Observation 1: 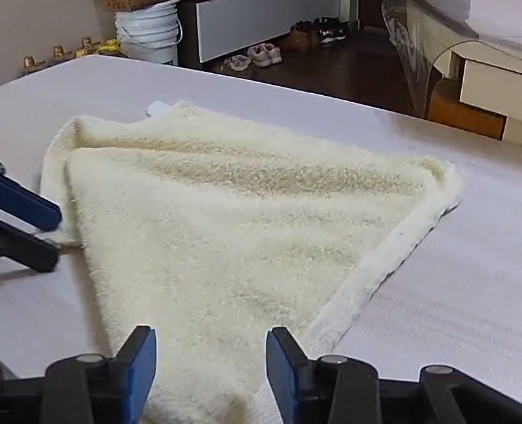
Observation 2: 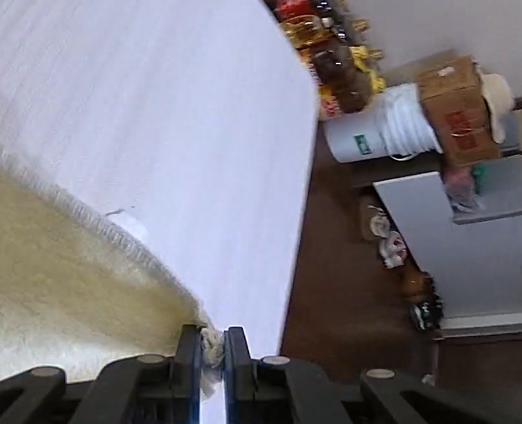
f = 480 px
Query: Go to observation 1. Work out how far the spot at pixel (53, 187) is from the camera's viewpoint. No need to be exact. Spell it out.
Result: three hundred fourteen millimetres
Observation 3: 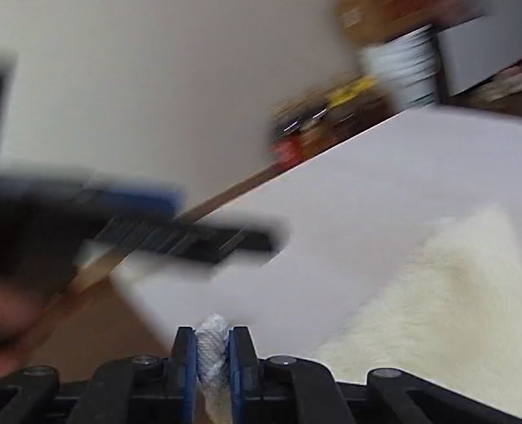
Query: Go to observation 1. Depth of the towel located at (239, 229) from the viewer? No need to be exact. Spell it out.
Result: two hundred eighty-six millimetres
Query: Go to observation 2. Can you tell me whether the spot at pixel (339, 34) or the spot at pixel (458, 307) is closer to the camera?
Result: the spot at pixel (339, 34)
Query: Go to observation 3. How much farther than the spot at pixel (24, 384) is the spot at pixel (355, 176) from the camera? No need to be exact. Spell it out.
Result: three hundred forty-five millimetres
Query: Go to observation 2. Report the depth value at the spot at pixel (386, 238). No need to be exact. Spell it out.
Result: two thousand three hundred sixteen millimetres
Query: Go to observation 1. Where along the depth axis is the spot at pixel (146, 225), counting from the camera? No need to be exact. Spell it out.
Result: two hundred seventy-six millimetres
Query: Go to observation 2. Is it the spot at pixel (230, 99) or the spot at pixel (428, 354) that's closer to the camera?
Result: the spot at pixel (230, 99)
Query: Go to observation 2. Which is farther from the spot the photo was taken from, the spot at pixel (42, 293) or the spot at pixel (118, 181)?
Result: the spot at pixel (118, 181)
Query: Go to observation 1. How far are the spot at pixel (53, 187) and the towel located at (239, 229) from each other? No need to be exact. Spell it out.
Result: one hundred thirty-eight millimetres
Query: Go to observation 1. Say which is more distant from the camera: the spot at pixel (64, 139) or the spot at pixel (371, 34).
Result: the spot at pixel (371, 34)
